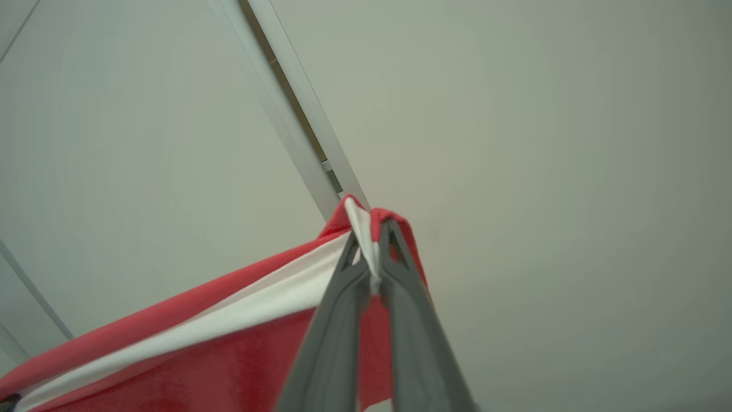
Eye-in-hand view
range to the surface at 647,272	40 centimeters.
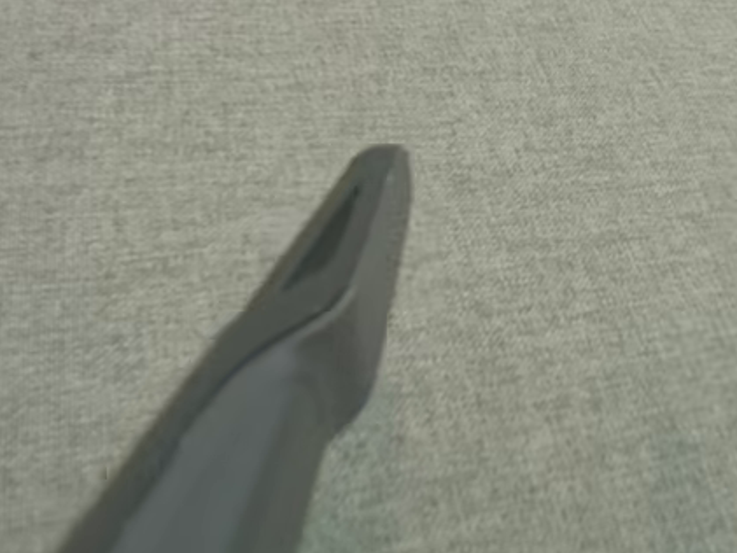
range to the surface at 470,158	17 centimeters.
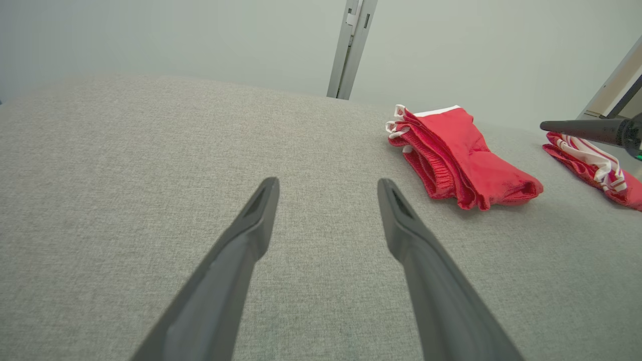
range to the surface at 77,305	14 centimeters.
